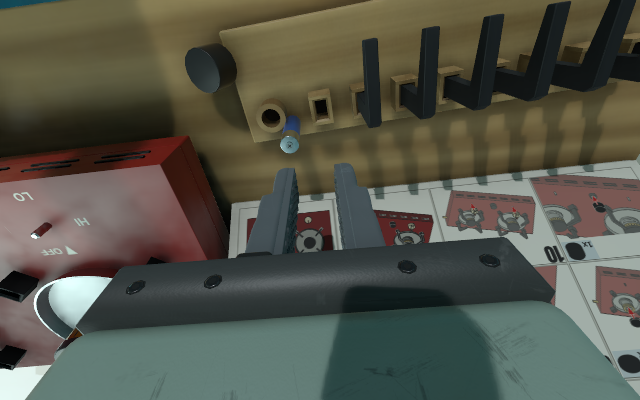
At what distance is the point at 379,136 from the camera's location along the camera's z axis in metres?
0.265

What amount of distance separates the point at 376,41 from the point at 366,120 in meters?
0.049

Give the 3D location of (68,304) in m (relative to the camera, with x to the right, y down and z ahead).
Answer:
(-0.258, 0.107, 0.283)

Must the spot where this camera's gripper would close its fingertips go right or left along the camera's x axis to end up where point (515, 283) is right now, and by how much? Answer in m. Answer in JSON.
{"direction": "right", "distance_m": 0.047}

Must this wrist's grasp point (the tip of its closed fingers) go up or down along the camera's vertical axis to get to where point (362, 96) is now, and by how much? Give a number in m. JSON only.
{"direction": "up", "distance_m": 0.065}

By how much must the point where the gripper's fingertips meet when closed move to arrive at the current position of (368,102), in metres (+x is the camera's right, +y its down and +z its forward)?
(0.032, -0.049, 0.007)

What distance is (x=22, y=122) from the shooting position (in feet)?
0.816

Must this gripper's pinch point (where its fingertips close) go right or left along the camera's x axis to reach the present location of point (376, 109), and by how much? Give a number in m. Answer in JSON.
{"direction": "right", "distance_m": 0.038}

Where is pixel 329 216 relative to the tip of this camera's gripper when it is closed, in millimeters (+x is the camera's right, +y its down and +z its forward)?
(12, 29, 119)

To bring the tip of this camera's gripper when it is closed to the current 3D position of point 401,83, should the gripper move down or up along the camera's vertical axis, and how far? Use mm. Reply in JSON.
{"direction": "up", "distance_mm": 78}

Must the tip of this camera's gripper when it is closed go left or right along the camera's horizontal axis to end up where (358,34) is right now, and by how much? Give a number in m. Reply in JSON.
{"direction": "right", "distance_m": 0.031}

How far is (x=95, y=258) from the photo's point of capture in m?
0.251

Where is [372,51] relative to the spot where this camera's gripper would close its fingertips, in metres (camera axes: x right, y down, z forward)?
(0.032, -0.072, -0.008)

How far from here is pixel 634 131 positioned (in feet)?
0.880

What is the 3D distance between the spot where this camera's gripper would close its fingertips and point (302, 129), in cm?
10.1

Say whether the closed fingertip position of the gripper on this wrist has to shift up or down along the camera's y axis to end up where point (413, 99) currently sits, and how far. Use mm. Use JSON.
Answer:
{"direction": "up", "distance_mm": 57}

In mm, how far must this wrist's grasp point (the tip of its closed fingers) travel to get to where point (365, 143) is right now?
123

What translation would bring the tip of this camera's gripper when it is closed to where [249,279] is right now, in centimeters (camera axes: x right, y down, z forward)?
(-1.6, 3.2, -9.2)
